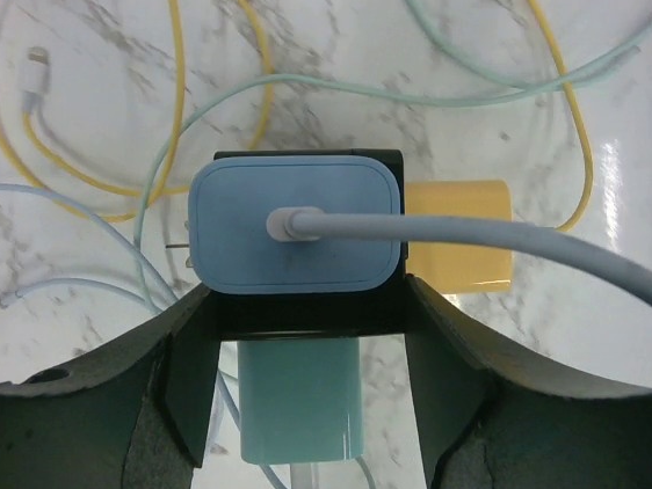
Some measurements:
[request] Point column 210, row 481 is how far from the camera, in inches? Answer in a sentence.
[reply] The camera is separated from point column 210, row 481 by 9.7 in.
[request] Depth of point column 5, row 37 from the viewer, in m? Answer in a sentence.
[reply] From where the picture was taken, point column 5, row 37 is about 0.199 m away.
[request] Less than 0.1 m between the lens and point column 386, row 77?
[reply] Nope
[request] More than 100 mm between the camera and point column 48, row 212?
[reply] Yep
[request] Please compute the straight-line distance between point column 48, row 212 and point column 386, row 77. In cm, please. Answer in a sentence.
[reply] The 3D distance between point column 48, row 212 and point column 386, row 77 comes to 17.4 cm.
